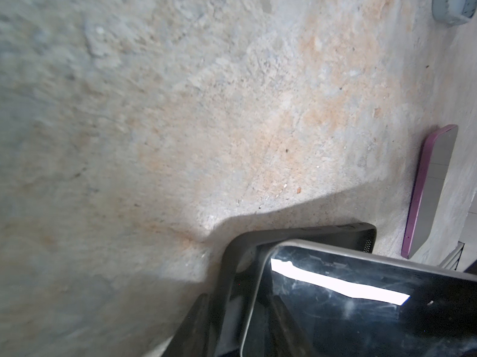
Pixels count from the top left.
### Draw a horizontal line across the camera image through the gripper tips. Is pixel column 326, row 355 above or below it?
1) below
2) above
1

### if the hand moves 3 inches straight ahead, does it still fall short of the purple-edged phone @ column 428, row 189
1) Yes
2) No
1

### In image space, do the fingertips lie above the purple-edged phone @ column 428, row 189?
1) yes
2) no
2

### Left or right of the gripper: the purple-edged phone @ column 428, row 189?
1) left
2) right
2

